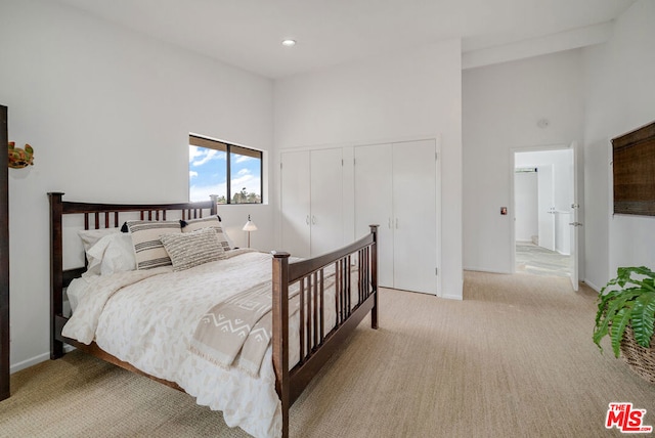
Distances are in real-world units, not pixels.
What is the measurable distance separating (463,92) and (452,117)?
1.86 m

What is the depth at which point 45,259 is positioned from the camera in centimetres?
234

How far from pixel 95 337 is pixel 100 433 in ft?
2.01

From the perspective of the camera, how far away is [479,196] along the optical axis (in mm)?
5066

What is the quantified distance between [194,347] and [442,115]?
3574 mm

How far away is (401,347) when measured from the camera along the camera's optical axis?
2.48m

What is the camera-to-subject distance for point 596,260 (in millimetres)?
4031

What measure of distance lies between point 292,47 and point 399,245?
284 centimetres

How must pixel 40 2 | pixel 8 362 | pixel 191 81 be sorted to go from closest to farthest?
pixel 8 362
pixel 40 2
pixel 191 81

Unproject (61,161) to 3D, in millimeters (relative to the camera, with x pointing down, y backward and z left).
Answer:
(-473, -2439, 2172)

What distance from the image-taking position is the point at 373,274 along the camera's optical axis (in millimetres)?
2918

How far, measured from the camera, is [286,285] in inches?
55.7

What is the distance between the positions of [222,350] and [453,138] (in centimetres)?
339

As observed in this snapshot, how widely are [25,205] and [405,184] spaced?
3.72 metres

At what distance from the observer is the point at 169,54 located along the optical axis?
3273mm

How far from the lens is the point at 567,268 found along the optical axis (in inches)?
207

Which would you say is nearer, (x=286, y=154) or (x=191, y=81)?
(x=191, y=81)

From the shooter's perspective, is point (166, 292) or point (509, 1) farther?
point (509, 1)

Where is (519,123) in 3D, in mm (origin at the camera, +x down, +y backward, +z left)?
(-1530, -4770, -3068)

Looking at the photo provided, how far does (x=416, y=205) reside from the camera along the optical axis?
3.87m

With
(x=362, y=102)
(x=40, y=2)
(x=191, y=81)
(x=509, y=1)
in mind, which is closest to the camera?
(x=40, y=2)

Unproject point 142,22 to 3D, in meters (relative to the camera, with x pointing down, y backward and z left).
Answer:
(-1.91, -2.89, 1.79)

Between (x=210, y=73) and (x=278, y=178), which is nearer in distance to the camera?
(x=210, y=73)
